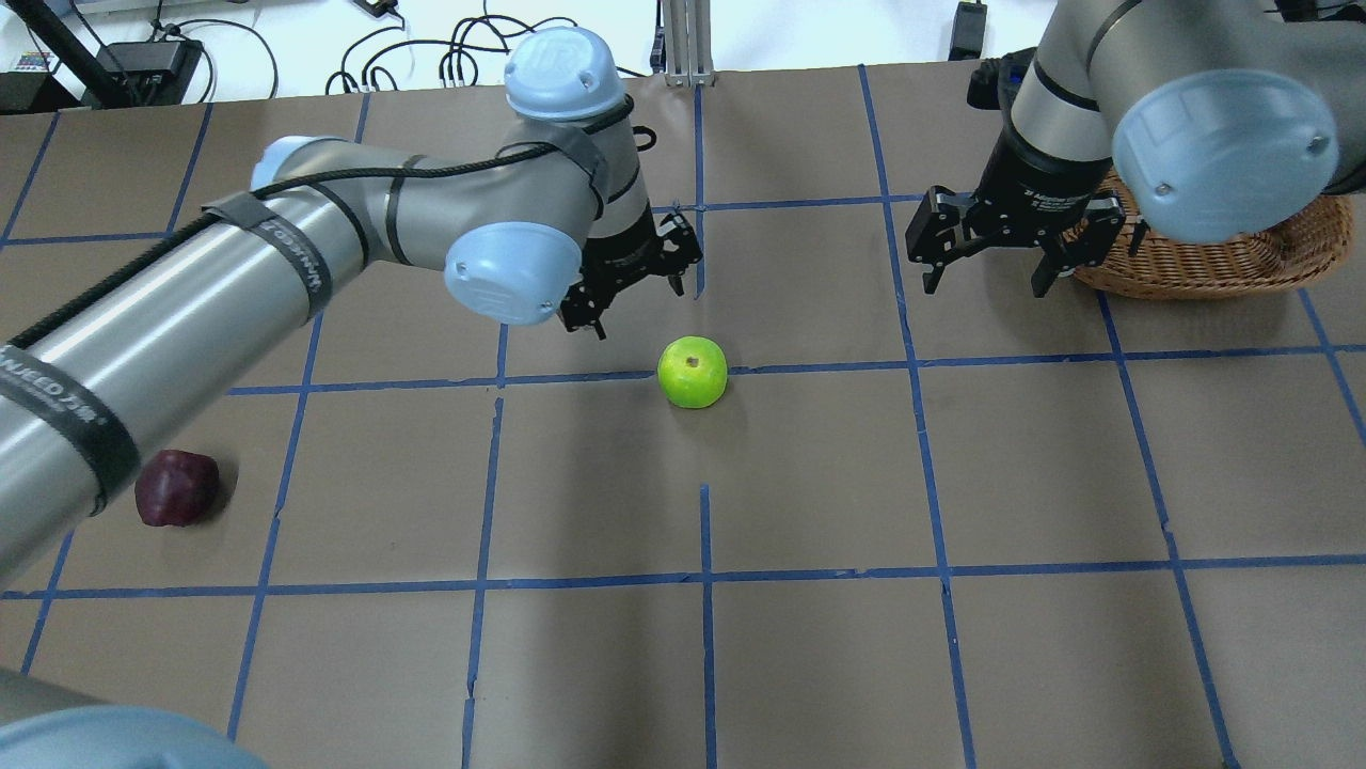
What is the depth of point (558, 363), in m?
0.901
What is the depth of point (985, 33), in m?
1.160
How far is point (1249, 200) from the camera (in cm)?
33.1
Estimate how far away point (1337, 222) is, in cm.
84.7
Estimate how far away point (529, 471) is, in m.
0.843
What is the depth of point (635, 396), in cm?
87.3
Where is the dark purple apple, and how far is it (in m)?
(174, 486), 0.792 m
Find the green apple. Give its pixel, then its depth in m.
(693, 372), 0.812 m
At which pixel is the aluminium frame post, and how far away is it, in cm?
(688, 58), 102.6 cm
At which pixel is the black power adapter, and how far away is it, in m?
(968, 32), 1.155 m
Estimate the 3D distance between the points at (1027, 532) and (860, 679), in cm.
23.6
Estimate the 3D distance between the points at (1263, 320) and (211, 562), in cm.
123.1
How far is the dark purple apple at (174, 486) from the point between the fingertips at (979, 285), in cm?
83.2
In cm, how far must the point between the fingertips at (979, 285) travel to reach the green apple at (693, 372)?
30.7
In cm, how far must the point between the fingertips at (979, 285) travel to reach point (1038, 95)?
21.1
